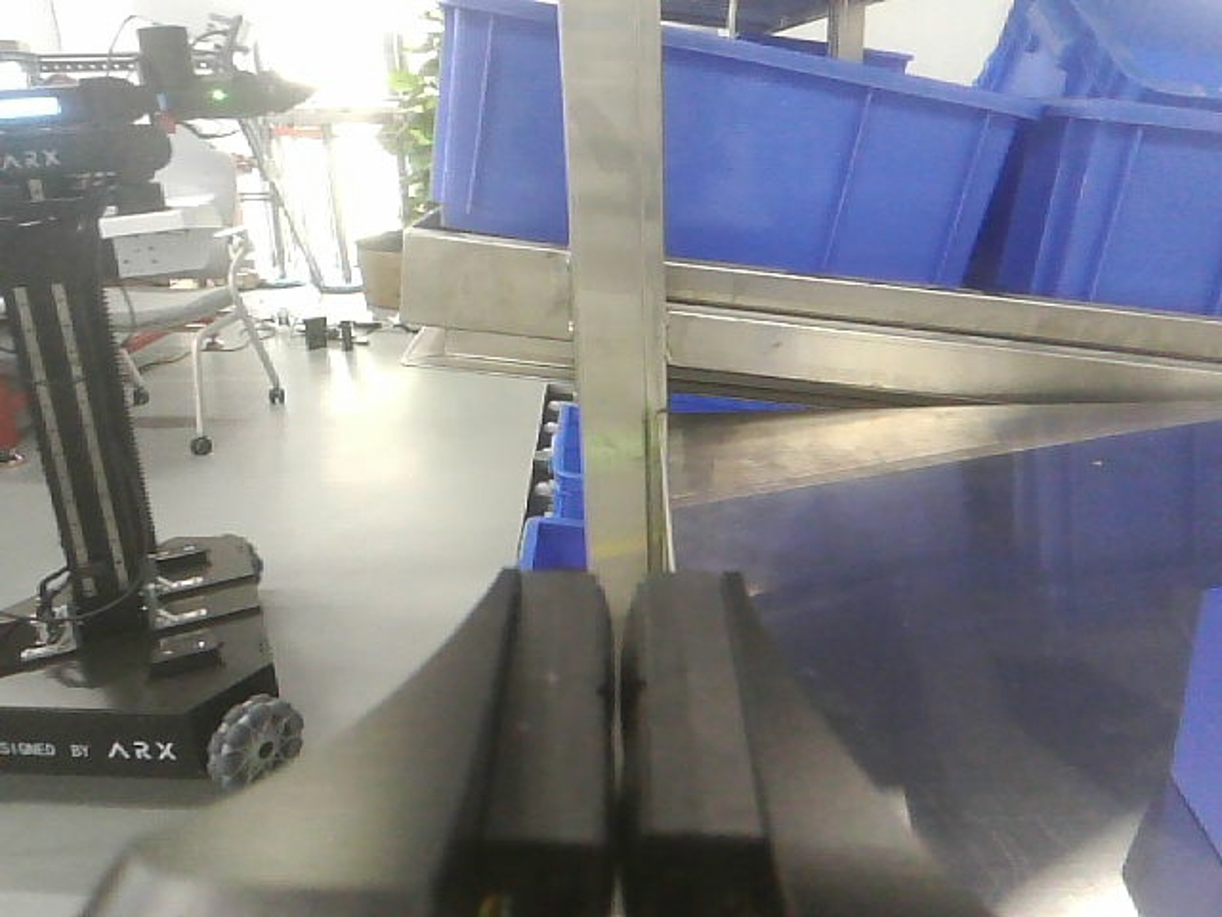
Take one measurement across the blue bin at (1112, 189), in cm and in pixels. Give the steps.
Real size: about 14.6 cm
Opposite edges: (1100, 301), (1122, 101)
Size in pixels = sqrt((1122 - 1100)^2 + (301 - 101)^2) = 201 px
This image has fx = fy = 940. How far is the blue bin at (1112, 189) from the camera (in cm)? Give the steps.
Distance = focal length * real size / size in pixels = 940 * 14.6 / 201 = 68.3 cm
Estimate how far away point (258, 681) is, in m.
1.45
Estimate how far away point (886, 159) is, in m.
0.75
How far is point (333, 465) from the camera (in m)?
2.60
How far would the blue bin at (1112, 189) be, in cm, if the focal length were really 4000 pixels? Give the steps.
Distance = focal length * real size / size in pixels = 4000 * 14.6 / 201 = 290.5 cm
